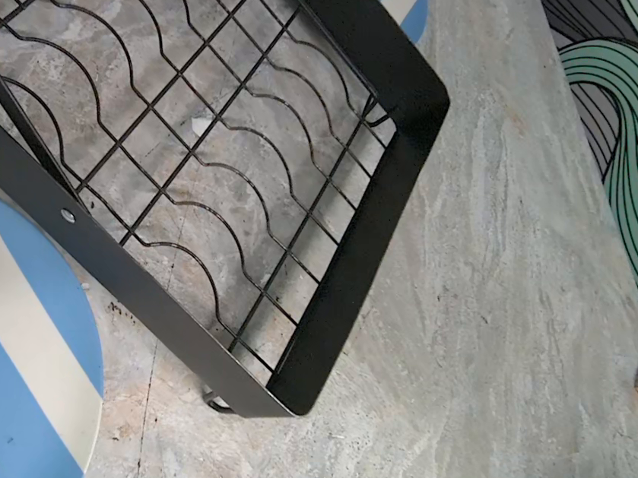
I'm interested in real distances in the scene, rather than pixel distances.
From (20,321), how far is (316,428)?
0.210m

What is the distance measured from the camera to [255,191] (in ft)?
1.165

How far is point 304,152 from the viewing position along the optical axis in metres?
0.411

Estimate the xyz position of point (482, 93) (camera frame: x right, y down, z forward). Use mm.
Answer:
(160, -142, 617)

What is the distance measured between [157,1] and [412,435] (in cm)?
35.3

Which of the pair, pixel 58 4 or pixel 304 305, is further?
pixel 304 305

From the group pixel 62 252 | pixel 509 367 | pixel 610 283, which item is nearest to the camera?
pixel 62 252

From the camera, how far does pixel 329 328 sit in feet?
1.033

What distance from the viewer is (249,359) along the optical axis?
336 mm

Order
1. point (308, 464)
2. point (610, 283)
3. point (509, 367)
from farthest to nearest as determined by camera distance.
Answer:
point (610, 283), point (509, 367), point (308, 464)

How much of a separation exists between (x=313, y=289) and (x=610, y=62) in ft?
1.959

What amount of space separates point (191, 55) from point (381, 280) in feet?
0.724

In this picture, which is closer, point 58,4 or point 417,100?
point 58,4

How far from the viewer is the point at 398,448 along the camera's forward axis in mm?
406

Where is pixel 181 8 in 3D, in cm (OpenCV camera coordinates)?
(-9.8, -15.2, 35.7)

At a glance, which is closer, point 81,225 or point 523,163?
point 81,225

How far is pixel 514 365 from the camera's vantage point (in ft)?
1.733

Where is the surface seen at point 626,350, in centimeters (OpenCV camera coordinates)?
(31.9, 11.6, 66.9)

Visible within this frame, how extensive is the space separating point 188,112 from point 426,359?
26.5 centimetres

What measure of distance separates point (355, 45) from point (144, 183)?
207 millimetres

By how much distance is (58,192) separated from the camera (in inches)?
8.39

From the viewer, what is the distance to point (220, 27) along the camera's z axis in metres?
0.361

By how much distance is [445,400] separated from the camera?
0.454m
